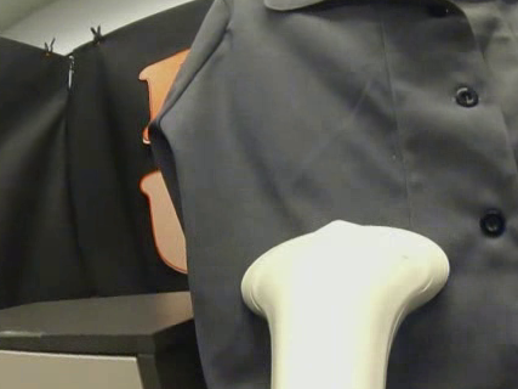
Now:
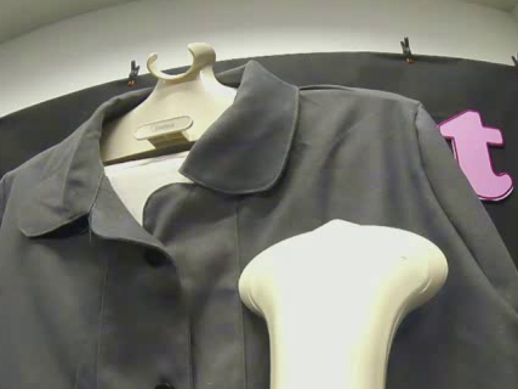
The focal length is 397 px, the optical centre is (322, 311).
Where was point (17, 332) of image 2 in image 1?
[276, 76]
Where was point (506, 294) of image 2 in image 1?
out of view
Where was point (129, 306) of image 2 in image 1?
[421, 43]
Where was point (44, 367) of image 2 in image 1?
[316, 97]
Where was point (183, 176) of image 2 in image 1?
out of view
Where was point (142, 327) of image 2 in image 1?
[439, 56]
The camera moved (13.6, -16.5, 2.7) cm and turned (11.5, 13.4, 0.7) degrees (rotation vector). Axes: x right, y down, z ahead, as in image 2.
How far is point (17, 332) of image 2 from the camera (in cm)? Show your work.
Match in image 1: (276, 76)
Lens distortion: too large to triangulate
Estimated depth ~ 23.8 cm
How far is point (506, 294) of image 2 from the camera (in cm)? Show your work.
Match in image 1: out of view, so can't triangulate
Estimated depth ~ 20.1 cm
